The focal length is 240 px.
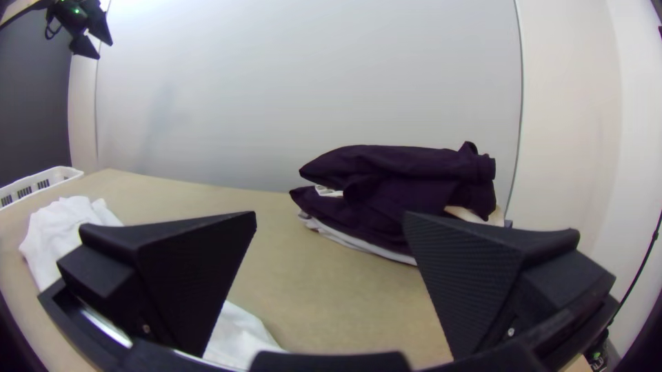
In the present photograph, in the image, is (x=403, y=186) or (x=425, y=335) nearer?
(x=425, y=335)

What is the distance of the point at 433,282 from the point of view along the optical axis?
0.075 meters

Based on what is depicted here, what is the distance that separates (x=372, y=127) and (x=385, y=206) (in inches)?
15.08

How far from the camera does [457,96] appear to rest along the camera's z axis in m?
0.609

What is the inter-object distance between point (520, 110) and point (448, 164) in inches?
23.31

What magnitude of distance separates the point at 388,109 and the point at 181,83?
693 millimetres

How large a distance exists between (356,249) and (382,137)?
0.380 m

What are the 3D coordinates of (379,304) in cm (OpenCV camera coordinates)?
(5.5, 16.8, 22.9)

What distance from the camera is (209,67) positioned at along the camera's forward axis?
2.145ft

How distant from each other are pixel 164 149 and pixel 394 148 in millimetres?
813

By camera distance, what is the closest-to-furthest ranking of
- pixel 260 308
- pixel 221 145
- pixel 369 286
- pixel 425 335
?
1. pixel 425 335
2. pixel 260 308
3. pixel 369 286
4. pixel 221 145

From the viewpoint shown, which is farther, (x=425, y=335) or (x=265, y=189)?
(x=265, y=189)

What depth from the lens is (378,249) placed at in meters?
0.320

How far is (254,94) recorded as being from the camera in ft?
2.169

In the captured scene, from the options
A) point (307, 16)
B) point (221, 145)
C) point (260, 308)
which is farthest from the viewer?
point (221, 145)

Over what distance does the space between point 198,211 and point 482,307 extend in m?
0.505

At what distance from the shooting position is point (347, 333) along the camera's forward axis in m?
0.189

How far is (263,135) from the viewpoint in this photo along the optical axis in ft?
2.240

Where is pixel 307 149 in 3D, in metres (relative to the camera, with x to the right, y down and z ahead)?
(-0.070, -0.023, 0.679)

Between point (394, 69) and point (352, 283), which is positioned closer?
point (352, 283)

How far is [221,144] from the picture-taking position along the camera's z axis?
0.702 m

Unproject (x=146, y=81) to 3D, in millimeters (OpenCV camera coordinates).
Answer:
(-727, -300, 685)

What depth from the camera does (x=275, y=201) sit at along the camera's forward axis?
0.522m
